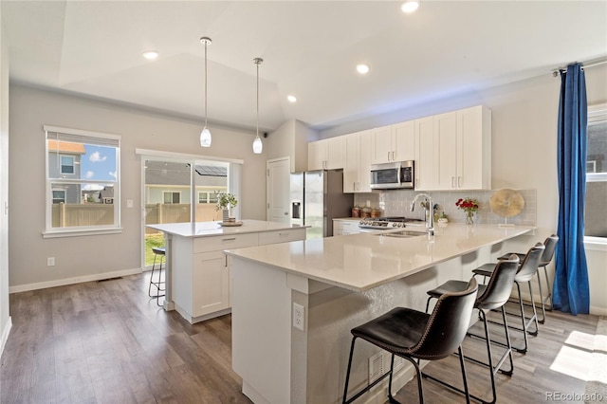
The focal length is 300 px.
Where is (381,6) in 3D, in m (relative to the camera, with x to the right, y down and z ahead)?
(0.78, -1.94, 2.94)

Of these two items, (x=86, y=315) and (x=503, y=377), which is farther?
(x=86, y=315)

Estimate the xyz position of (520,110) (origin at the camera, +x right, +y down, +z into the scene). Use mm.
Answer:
(2670, -1128, 3656)

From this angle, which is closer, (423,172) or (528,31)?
(528,31)

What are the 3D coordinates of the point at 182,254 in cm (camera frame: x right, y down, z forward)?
(-125, 54, 306)

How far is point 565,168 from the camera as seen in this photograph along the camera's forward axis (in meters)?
3.21

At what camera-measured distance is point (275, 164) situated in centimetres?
616

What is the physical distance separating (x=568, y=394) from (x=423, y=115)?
3752 mm

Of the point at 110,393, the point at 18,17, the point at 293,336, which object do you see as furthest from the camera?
the point at 18,17

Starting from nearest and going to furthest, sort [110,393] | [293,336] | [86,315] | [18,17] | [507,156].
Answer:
[293,336] → [110,393] → [18,17] → [86,315] → [507,156]

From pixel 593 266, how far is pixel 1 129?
19.2 ft

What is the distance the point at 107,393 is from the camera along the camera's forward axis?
188cm

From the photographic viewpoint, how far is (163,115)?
16.6 feet

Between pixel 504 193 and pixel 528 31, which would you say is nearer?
pixel 528 31

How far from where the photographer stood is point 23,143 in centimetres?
392

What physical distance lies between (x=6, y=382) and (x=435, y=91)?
519 cm

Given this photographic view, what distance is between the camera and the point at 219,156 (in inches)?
225

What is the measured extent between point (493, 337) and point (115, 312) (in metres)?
3.78

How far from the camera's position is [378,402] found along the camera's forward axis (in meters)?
1.78

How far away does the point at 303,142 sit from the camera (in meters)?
5.89

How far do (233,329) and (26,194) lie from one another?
155 inches

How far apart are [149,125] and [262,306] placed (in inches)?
173

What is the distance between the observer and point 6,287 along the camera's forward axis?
2.75 meters
